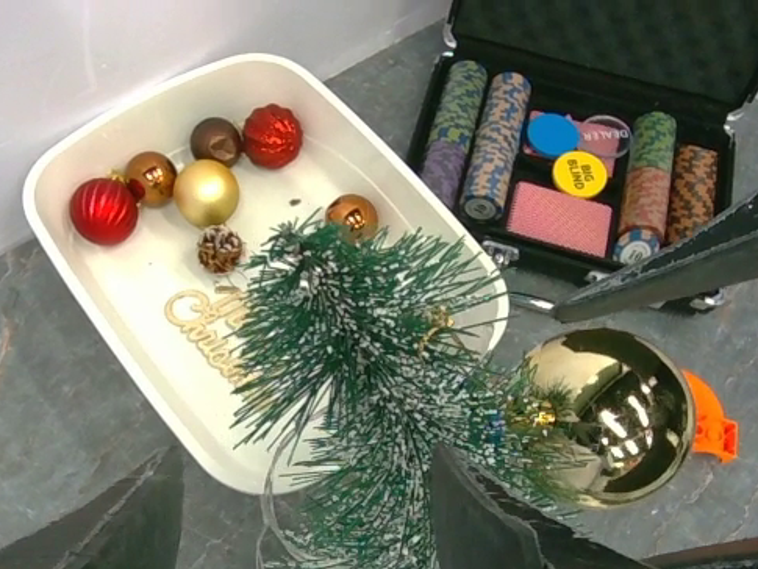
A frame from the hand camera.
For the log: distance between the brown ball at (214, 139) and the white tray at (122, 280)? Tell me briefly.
roughly 15.1 cm
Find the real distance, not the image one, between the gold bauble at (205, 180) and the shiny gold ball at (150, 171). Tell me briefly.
About 5.4 cm.
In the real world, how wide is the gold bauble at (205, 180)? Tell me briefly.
Roughly 5.5 cm.
